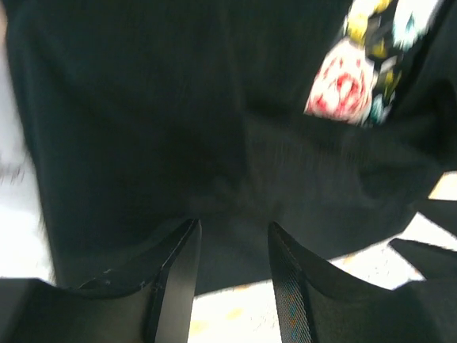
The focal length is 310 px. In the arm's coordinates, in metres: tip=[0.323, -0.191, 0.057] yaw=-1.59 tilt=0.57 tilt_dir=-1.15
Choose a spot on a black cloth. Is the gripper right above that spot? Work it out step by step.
Black cloth: at (160, 105)
Where the gripper would land: (207, 197)
Offset right in the image ≈ -0.016 m
Offset up in the image ≈ 0.053 m
Image right, in the arm's axes = (cos(yaw), sin(yaw)) = (cos(-1.59), sin(-1.59)) = (-0.019, -1.000)
Image up, in the arm's axes = (-sin(yaw), cos(yaw)) = (1.000, -0.019)
Move = offset right · image right + offset up · image up = -0.016 · (-0.019, -1.000) + 0.053 · (1.000, -0.019) = (0.053, 0.015) m
Goal = tip + move = (0.323, -0.191) + (0.053, 0.015) = (0.376, -0.176) m
Distance to move = √(0.053² + 0.015²) = 0.055 m
Lined up (within 0.02 m)? 0.055 ≥ 0.02, so no
